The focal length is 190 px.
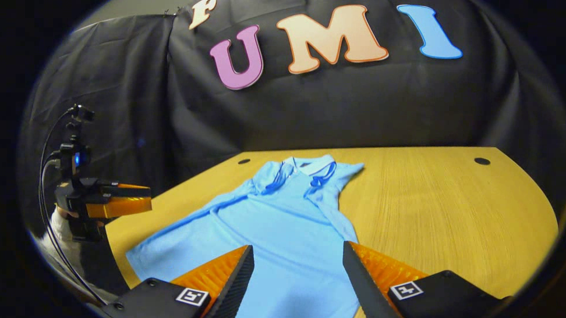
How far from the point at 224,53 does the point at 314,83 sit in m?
0.438

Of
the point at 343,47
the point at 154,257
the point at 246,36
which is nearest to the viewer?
the point at 154,257

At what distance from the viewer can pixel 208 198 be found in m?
0.476

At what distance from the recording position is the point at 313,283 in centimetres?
17.6

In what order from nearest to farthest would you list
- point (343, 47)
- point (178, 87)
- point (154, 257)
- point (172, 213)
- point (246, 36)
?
point (154, 257) → point (172, 213) → point (343, 47) → point (246, 36) → point (178, 87)

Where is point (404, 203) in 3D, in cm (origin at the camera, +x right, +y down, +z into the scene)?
(22.0, 9.0, 27.5)

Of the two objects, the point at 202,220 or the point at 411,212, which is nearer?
the point at 411,212

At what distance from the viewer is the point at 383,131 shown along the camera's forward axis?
0.579 meters

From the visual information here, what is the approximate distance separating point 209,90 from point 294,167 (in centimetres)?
60.0

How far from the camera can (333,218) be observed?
27.7 centimetres

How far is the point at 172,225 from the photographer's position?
339mm

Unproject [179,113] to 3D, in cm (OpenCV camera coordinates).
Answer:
(-56.7, -28.4, 87.3)

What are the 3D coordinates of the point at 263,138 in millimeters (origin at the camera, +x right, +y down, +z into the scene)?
(-85, -103, 800)

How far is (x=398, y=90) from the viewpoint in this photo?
494 mm

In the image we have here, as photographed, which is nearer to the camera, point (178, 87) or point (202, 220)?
point (202, 220)

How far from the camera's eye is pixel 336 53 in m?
0.535

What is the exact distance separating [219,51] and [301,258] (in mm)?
896

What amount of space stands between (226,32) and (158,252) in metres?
0.916

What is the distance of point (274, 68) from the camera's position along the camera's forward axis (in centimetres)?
64.3

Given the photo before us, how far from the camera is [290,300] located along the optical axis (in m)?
0.155

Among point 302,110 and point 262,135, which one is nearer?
point 302,110

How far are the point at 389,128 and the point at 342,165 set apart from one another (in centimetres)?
25.9

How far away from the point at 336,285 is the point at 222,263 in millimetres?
148
